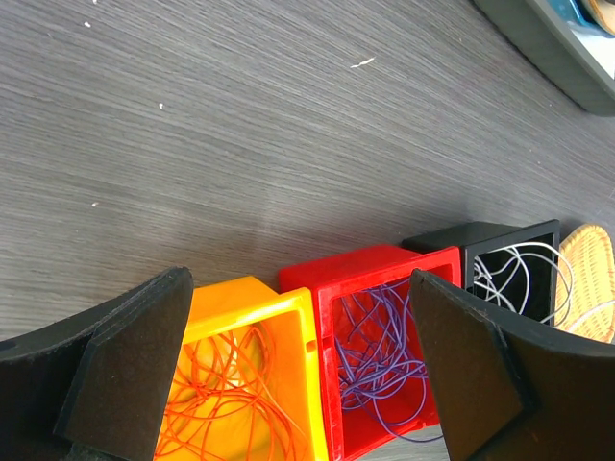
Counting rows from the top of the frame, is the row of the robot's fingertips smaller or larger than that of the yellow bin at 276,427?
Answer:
smaller
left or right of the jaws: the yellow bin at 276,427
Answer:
left
